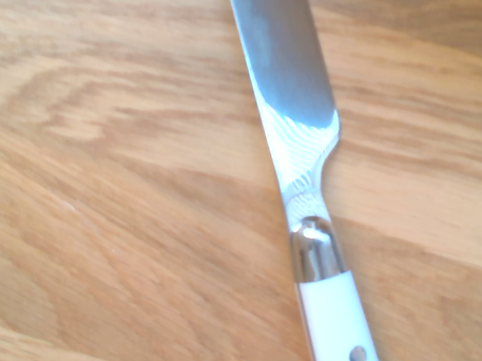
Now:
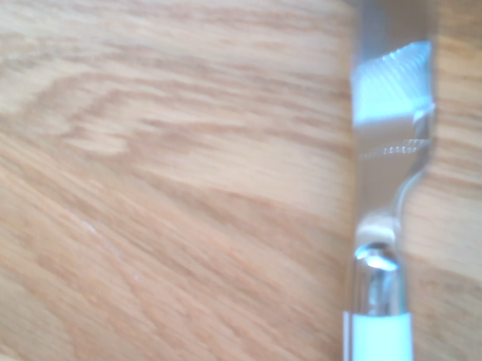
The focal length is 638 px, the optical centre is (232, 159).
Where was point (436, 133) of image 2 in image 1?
[379, 114]
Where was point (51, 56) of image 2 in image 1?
[32, 52]
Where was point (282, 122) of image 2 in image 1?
[241, 108]
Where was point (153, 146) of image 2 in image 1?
[126, 131]
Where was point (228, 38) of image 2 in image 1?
[191, 33]
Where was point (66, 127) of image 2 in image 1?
[47, 116]
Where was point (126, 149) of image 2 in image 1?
[101, 135]
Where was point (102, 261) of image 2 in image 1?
[82, 237]
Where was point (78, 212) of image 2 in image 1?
[59, 193]
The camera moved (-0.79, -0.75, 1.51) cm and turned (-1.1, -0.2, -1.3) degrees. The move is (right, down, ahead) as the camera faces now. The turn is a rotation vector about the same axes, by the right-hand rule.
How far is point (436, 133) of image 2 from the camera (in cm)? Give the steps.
Match in image 1: (379, 114)
Lens distortion: small
With the camera's turn undone = (379, 114) rotated by (1.1, 0.2, 1.3) degrees = (383, 105)
Parallax in x = 383 - 436 = -53 px
Pixels from centre = 383 - 232 = 151 px
Depth = (focal length * move right - pixels from centre * move ahead) / parallax = (638 * (-0.79) - 151 * 1.51) / (-53) = (-504.02 - 228.01) / (-53) = -732.03 / (-53) = 13.8 cm
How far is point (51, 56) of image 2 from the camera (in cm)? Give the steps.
Match in image 1: (32, 52)
Lens distortion: small
With the camera's turn undone = (32, 52) rotated by (1.1, 0.2, 1.3) degrees = (36, 35)
Parallax in y = 35 - 56 = -21 px
Pixels from centre = 35 - 159 = -124 px
Depth = (focal length * move down - pixels from centre * move ahead) / parallax = (638 * (-0.75) - (-124) * 1.51) / (-21) = (-478.5 - (-187.24)) / (-21) = -291.26 / (-21) = 13.9 cm
